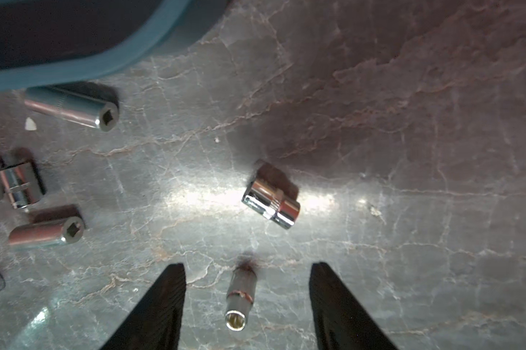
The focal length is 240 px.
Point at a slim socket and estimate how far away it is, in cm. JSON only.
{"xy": [241, 299], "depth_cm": 13.8}
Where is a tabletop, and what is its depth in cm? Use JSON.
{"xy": [427, 152], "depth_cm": 12.3}
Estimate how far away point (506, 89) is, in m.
0.111
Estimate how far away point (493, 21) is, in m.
0.106
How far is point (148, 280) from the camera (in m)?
0.175
